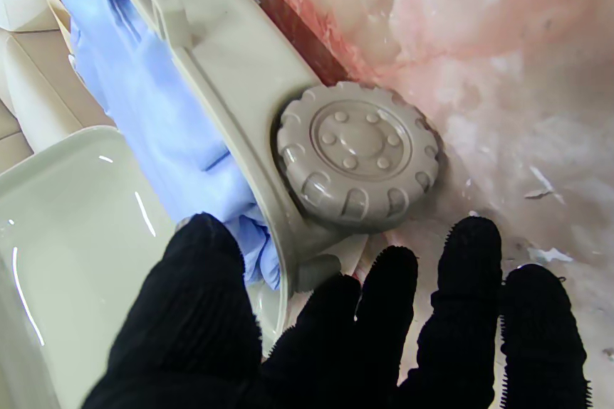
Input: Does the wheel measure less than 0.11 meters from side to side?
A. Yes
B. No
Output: A.
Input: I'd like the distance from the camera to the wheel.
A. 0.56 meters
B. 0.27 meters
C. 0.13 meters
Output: C.
